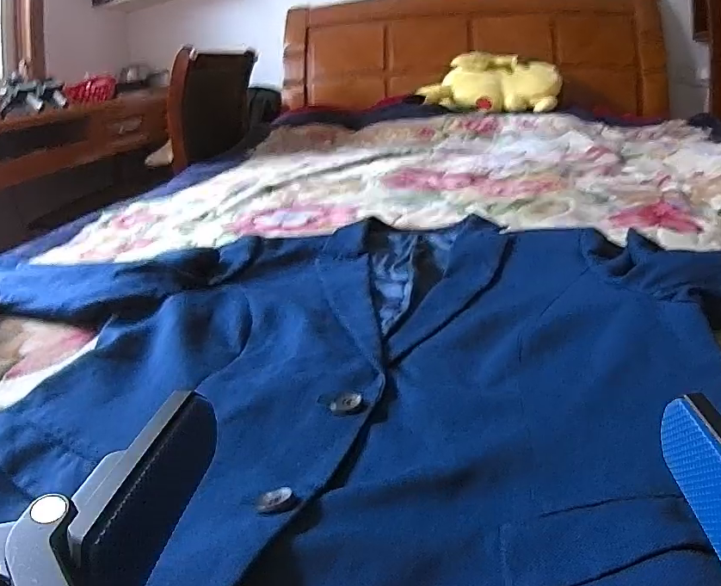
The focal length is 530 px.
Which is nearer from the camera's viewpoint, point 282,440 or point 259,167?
point 282,440

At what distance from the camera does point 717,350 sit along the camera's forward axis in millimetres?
289

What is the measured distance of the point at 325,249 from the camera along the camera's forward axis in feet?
1.986

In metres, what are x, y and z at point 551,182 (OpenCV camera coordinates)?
(0.339, -0.195, 0.893)

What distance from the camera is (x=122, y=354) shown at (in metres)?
0.383

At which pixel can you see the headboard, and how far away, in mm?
(478, 44), 1724 mm

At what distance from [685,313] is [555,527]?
214 mm

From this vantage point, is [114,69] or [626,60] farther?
[114,69]

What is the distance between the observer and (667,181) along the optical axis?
793mm

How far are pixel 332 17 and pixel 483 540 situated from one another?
201.5 cm

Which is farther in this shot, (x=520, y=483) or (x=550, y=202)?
(x=550, y=202)

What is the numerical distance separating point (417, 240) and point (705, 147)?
741 millimetres

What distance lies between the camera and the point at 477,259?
0.506 metres

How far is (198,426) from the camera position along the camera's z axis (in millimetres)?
110

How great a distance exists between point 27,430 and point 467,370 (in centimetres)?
29.3

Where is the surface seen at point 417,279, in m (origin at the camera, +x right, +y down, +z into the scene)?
(0.053, -0.013, 0.492)

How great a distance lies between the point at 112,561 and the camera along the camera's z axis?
73 millimetres

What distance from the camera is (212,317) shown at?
446 mm
